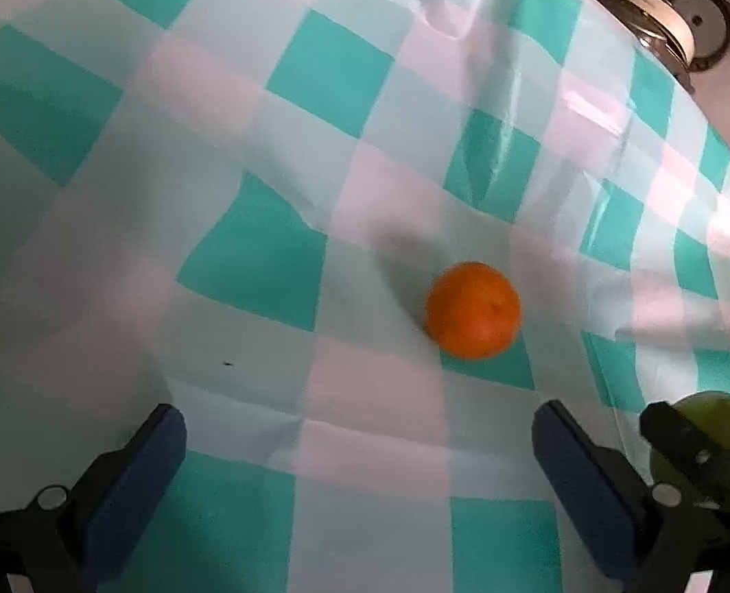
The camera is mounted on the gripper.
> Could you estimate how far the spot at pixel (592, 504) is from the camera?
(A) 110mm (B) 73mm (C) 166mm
(B) 73mm
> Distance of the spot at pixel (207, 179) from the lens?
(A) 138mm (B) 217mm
(A) 138mm
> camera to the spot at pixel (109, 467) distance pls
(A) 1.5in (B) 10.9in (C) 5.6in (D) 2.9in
(D) 2.9in
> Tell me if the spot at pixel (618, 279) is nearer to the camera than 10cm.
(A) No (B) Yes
(A) No
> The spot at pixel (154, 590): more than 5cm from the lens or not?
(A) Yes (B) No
(A) Yes
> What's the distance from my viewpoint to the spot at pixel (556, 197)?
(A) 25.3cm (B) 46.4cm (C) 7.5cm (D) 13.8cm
(A) 25.3cm
